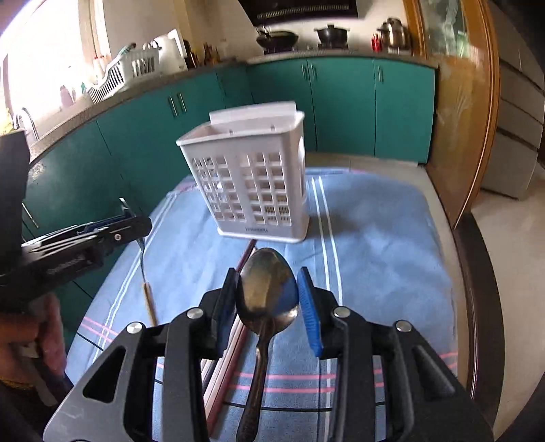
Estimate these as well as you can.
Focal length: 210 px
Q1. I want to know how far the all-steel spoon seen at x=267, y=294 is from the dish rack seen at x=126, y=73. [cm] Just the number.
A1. 93.4

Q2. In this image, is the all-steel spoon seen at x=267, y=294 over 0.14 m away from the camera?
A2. Nope.

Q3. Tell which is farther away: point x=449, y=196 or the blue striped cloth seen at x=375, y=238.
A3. point x=449, y=196

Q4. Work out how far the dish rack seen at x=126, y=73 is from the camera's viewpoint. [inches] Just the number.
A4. 20.5

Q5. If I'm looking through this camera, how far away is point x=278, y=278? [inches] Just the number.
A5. 4.4

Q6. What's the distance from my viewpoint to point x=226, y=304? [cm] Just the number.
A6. 8.8

